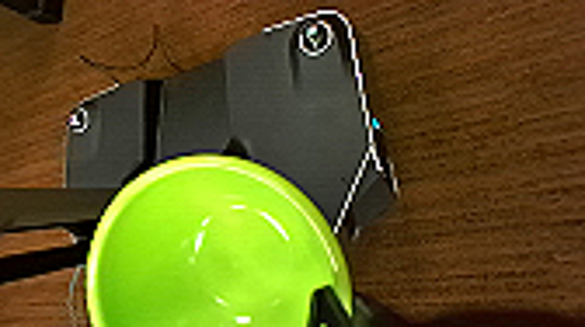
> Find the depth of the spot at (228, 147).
Roughly 535 mm from the viewpoint.
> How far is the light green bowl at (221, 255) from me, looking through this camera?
Its depth is about 163 mm.
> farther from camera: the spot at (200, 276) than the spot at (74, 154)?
no
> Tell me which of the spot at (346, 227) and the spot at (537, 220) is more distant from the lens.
The spot at (537, 220) is further away.
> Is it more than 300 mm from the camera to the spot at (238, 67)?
yes
